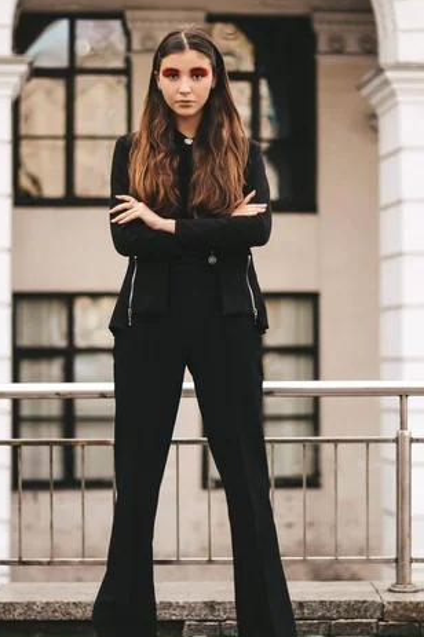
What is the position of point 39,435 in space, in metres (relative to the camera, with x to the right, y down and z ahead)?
(-1.79, 1.21, 14.62)

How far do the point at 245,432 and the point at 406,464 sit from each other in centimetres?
194

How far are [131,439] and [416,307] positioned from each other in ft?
19.2

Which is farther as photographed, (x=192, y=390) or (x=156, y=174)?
(x=192, y=390)

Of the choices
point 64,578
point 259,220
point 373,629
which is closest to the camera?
point 259,220

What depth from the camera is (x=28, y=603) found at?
6097mm

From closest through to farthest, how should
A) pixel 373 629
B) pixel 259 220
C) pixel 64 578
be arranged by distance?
pixel 259 220 < pixel 373 629 < pixel 64 578

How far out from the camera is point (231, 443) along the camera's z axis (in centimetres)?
474

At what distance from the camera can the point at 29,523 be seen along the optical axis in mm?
13861

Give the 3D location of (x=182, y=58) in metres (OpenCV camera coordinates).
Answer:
(-0.10, -0.86, 4.67)

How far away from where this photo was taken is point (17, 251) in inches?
566

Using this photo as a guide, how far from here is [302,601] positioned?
6035mm

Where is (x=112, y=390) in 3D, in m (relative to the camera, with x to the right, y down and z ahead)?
(-0.45, 0.32, 6.32)

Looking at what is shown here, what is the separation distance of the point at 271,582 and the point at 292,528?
9.51 meters

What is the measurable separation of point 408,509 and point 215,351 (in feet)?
6.66

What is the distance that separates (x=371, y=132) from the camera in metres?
14.6

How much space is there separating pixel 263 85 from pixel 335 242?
1.82 m

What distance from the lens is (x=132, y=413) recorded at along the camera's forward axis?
187 inches

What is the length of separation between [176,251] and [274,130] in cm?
1039

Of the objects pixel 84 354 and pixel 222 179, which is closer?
pixel 222 179

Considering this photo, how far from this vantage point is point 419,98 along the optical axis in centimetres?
1022

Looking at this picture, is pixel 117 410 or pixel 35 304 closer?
pixel 117 410

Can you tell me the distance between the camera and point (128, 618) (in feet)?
15.6
